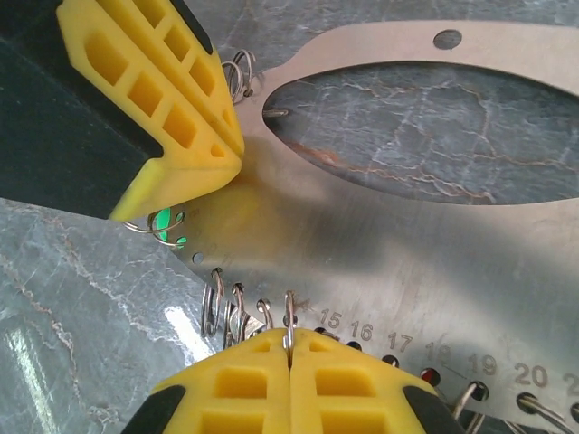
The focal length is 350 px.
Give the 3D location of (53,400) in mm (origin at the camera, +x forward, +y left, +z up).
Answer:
(134, 92, -72)

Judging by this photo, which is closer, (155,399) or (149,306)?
(155,399)

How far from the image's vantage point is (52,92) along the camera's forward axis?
0.222 feet

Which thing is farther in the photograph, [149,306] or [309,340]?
[149,306]

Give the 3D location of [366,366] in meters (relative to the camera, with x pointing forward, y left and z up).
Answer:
(0.071, -0.015, -0.031)

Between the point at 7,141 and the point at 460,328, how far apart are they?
0.375 ft

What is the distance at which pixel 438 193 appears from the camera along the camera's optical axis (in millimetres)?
114

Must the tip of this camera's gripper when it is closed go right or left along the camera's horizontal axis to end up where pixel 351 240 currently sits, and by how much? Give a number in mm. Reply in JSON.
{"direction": "right", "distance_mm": 18}

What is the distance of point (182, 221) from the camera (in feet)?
0.45

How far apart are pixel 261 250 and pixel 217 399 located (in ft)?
0.22

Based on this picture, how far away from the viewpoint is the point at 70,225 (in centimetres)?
16.2

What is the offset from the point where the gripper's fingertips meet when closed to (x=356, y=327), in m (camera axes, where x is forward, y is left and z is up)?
(0.004, -0.017, 0.004)

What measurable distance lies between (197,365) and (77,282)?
4.20 inches

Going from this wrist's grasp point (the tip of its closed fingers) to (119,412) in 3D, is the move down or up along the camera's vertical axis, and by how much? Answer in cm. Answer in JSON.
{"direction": "down", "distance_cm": 3.5}

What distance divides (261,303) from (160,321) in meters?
0.05

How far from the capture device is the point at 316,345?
8.2 cm

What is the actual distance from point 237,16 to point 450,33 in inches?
4.00

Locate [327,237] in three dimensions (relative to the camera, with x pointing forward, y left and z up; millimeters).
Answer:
(117, -11, -8)

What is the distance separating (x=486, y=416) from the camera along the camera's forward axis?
8.2cm

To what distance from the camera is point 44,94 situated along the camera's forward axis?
0.07 metres

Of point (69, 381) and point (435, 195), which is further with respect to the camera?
point (69, 381)

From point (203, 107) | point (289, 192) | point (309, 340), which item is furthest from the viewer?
point (289, 192)

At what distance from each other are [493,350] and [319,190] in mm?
69

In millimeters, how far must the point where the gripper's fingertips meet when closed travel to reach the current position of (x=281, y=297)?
19

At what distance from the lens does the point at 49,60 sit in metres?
0.07

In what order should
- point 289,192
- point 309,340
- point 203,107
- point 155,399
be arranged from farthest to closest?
point 289,192 → point 203,107 → point 309,340 → point 155,399

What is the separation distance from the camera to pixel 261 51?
0.16m
